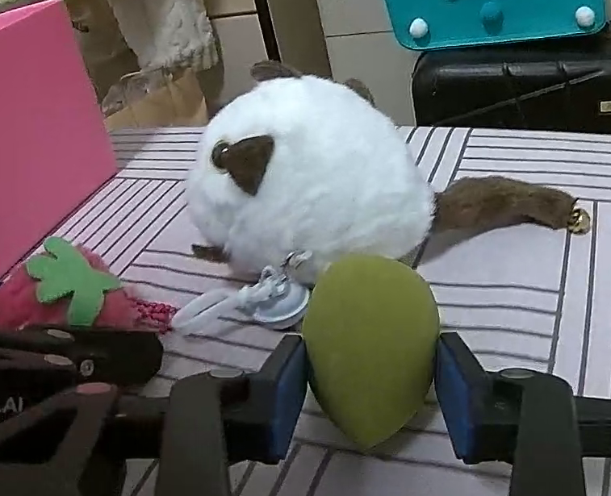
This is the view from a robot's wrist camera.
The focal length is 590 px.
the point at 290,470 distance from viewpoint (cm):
15.9
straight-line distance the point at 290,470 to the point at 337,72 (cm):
97.3
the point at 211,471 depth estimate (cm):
7.4
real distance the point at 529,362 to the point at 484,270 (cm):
4.8
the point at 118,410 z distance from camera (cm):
8.9
